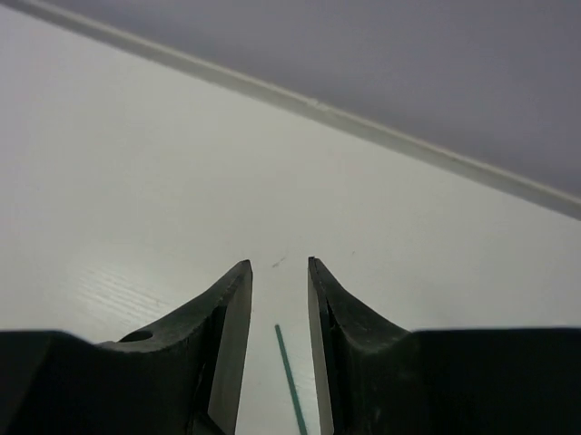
Looking at this photo, would you say the spot at pixel x=308, y=177 is nearer to the camera than the spot at pixel x=364, y=324? (Y/N)
N.
Which one is closer to the lens, the spot at pixel x=330, y=333 or the spot at pixel x=297, y=402, in this image?
The spot at pixel x=330, y=333.
Depth reading at the spot at pixel x=377, y=263 in mm? A rough figure will do.
Approximately 386 millimetres.
Could you work out the distance between the spot at pixel x=330, y=333 and the spot at pixel x=297, y=402 in mm? A rough figure will do.
Approximately 287 millimetres.
need distance the spot at pixel x=548, y=127 to the spot at pixel x=367, y=44
Give it in mm. A rough figure will do.
Approximately 216 millimetres.
please estimate depth for the spot at pixel x=548, y=127
Give it in mm. A rough figure will do.
Approximately 383 millimetres.
How far is the spot at pixel x=367, y=44 from me, looking through this camera in mm? A rough figure will do.
Approximately 392 millimetres.
